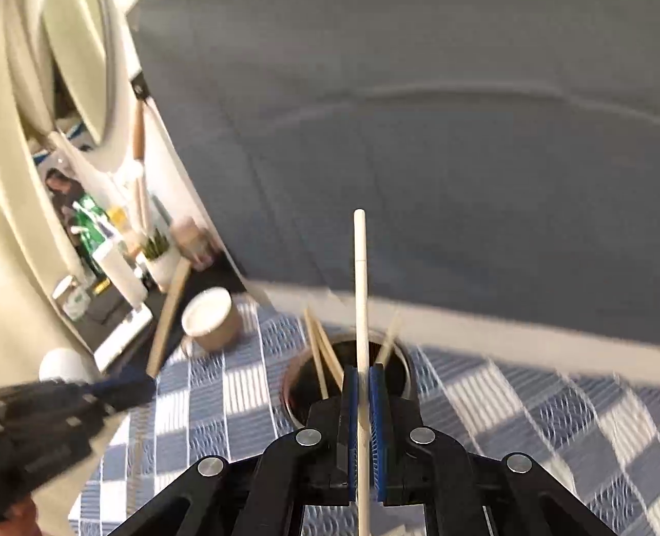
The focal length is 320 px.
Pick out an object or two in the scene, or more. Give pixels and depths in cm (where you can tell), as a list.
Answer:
- dark metal cup [295,397]: 23.6 cm
- pale wooden chopstick [362,365]
- blue-white checked tablecloth [562,443]: 24.0 cm

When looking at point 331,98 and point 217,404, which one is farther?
point 217,404

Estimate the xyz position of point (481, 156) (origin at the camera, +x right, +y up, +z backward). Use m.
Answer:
(0.144, 0.112, -0.270)

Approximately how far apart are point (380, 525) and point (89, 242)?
105.2 cm

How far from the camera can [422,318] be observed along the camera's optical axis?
17.99 inches

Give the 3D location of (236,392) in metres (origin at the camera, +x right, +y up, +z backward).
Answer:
(-0.146, -0.186, -0.439)

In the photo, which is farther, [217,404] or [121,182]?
[121,182]

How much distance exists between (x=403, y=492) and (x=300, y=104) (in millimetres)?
369

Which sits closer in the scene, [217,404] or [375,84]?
[375,84]

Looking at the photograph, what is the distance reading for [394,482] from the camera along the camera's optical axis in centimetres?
6.0

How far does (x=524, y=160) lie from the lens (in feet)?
0.808

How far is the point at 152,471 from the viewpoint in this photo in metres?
0.355

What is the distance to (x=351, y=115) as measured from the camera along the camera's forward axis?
313mm

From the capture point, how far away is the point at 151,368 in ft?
1.681

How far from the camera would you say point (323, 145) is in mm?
357

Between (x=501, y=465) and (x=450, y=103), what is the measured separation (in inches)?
11.41

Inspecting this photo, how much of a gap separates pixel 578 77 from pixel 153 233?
693mm

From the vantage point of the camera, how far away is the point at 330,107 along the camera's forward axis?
31.7 centimetres
